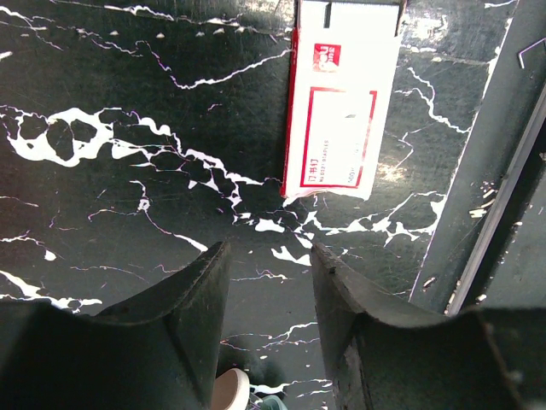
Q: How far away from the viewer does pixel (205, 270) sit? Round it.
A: 11cm
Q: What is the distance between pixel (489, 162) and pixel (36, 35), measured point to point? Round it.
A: 22cm
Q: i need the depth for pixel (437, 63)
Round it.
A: 14cm
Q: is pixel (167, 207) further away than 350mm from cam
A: No
